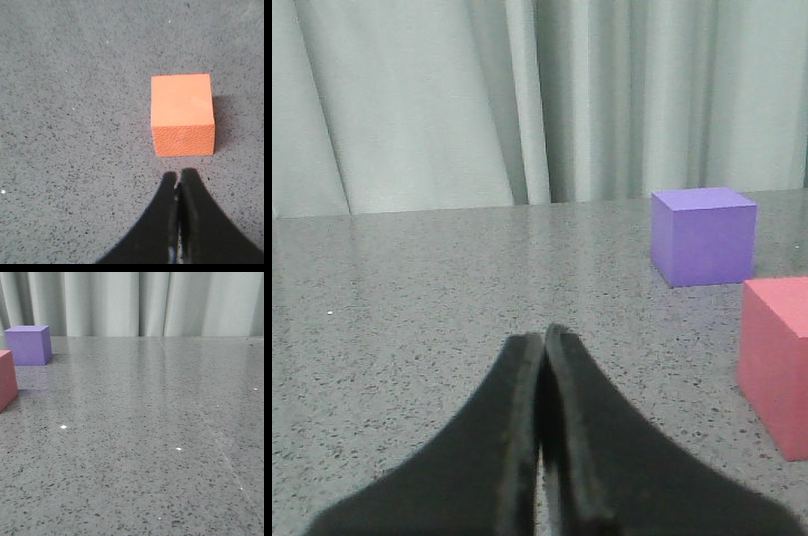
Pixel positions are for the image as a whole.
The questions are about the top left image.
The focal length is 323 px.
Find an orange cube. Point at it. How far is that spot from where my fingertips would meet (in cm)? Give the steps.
Where the fingertips would meet: pixel (187, 195), depth ≈ 11.7 cm
Orange cube: pixel (181, 115), depth ≈ 29.8 cm
Forward = object depth − fingertip depth = 29.8 − 11.7 = 18.1 cm
Right of the fingertips ≈ -0.1 cm
Down from the fingertips ≈ -2.4 cm
Total distance = √(forward² + right² + down²) = √(18.1² + (-0.1)² + (-2.4)²) = 18.3 cm
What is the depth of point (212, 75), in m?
0.407
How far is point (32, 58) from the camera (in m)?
0.437
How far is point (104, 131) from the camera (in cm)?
36.2
